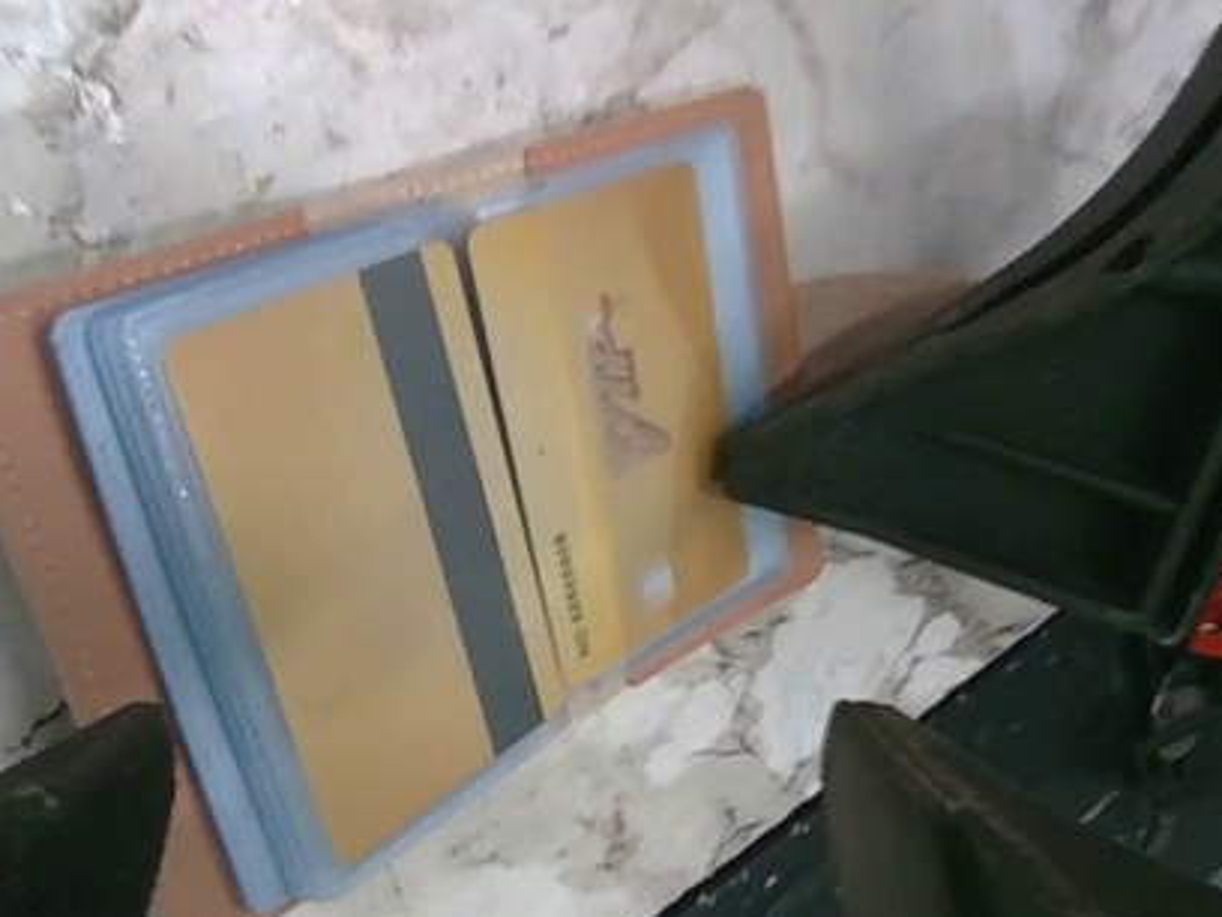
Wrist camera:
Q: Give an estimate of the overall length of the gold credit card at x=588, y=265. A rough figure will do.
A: Roughly 9 cm
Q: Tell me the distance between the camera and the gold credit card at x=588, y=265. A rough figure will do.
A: Roughly 22 cm
